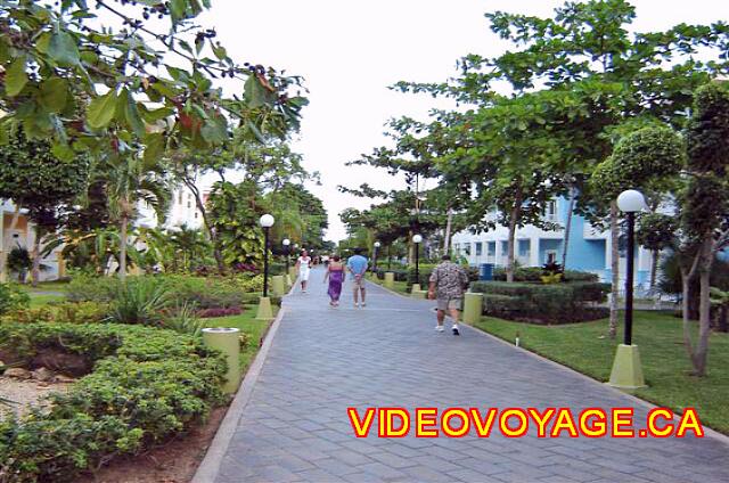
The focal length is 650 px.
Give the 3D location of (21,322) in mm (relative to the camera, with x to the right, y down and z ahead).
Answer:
(-4909, 1164, 9352)

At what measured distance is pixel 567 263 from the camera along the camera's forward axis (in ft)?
132

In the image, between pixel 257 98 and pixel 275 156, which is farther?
pixel 275 156

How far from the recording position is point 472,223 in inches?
924

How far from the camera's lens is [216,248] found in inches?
1084

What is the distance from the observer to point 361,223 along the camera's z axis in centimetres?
3812

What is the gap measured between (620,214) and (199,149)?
12.6 metres

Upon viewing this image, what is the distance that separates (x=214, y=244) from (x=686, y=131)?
21963mm

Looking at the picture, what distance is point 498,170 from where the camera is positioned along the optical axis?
10.9 meters

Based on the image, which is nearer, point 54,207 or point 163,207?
point 163,207

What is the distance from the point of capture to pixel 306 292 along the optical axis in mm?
27828

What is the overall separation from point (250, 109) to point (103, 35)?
0.77 m

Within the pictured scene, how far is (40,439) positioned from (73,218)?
23018mm

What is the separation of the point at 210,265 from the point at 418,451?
24115 millimetres

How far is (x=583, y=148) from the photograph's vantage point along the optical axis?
390 inches

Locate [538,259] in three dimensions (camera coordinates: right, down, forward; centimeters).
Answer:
(1143, 116, 4306)

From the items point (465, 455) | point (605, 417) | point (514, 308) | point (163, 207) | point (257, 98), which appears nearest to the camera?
point (257, 98)

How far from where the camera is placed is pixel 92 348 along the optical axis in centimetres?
757

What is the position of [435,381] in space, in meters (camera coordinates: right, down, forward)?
(0.88, 1.72, 8.07)

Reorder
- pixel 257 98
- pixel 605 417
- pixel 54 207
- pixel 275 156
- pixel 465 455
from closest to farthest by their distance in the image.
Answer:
pixel 257 98, pixel 465 455, pixel 605 417, pixel 54 207, pixel 275 156

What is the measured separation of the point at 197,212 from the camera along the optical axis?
49.6 m

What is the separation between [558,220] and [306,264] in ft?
66.5

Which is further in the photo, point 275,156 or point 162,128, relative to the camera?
point 275,156
